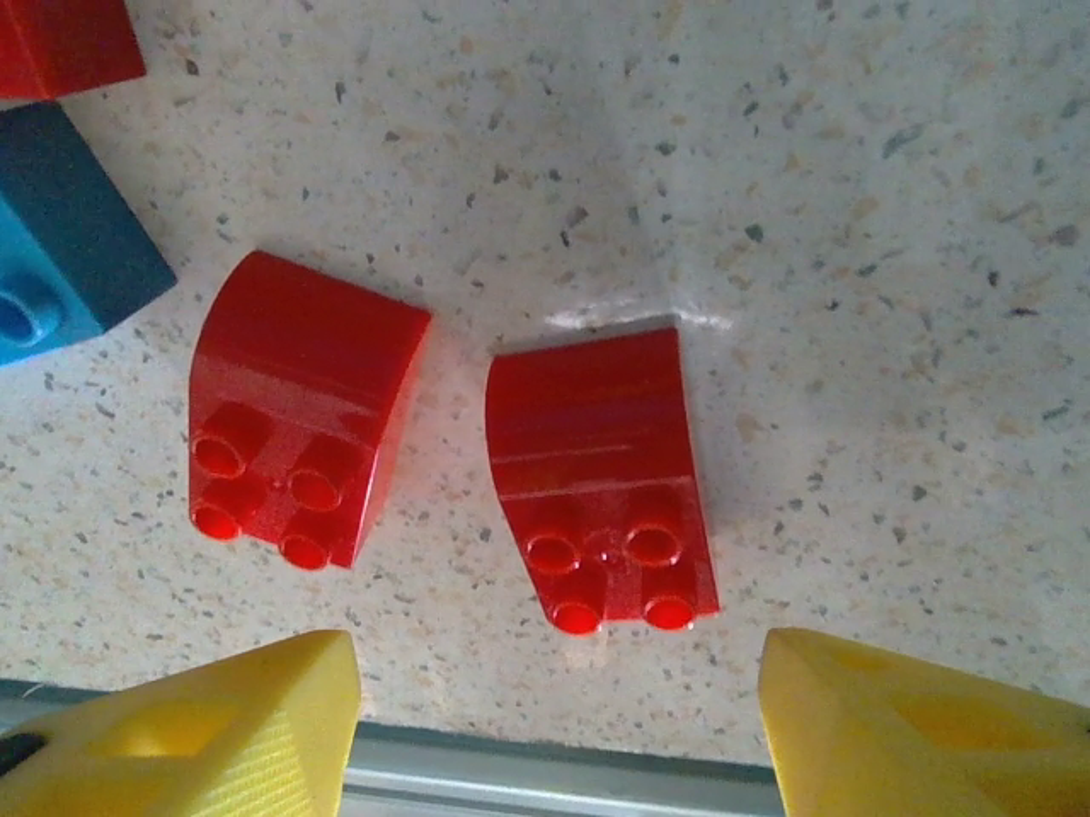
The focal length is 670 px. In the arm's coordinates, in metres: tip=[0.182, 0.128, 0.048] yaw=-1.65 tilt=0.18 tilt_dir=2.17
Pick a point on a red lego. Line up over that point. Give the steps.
Red lego: at (600, 485)
Where the gripper would land: (572, 569)
Error right in the image ≈ 0.004 m
Error up in the image ≈ 0.014 m
Image right, in the arm's axes = (cos(yaw), sin(yaw)) = (cos(-1.65), sin(-1.65)) = (-0.079, -0.997)
Image up, in the arm's axes = (-sin(yaw), cos(yaw)) = (0.997, -0.079)
Move = error right × image right + error up × image up = 0.004 × (-0.079, -0.997) + 0.014 × (0.997, -0.079) = (0.014, -0.005) m
Goal = tip + move = (0.182, 0.128) + (0.014, -0.005) = (0.196, 0.123) m
Length of the move = √(0.014² + (-0.005)²) = 0.015 m
Lined up before the move (within 0.02 m)? 0.015 < 0.02, so yes
